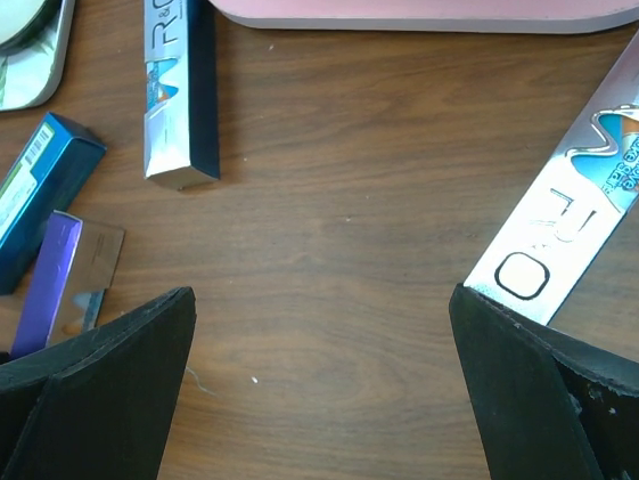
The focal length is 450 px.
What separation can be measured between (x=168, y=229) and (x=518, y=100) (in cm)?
29.4

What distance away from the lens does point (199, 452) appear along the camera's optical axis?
0.348m

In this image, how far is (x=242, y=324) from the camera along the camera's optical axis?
0.349 meters

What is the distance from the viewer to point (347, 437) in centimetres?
30.4

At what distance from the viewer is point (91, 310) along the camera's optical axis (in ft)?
1.319

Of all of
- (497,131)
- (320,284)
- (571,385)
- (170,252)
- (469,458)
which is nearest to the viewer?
(571,385)

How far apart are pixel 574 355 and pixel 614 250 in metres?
0.212

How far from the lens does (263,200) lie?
1.172ft

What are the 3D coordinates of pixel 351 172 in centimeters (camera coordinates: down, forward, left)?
(-5.0, 33.1, -2.3)

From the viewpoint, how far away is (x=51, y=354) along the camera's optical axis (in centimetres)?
9.0

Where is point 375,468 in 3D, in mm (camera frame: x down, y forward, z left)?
(151, 294, -37)

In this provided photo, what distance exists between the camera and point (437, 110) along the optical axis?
1.022ft

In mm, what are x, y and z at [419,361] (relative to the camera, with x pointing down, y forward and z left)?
(80, 292, -66)

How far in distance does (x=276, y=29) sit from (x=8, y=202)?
297 mm

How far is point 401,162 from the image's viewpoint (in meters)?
0.316

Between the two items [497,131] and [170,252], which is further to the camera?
[170,252]

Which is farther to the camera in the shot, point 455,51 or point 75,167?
point 75,167

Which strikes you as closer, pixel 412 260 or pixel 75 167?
pixel 412 260

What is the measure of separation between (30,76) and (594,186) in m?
0.555

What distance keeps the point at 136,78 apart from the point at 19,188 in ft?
0.493

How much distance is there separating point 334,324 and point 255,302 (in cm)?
6.7

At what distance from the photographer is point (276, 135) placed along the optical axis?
0.361 metres

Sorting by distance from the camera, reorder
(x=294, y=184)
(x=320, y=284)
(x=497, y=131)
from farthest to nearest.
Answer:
(x=294, y=184)
(x=320, y=284)
(x=497, y=131)
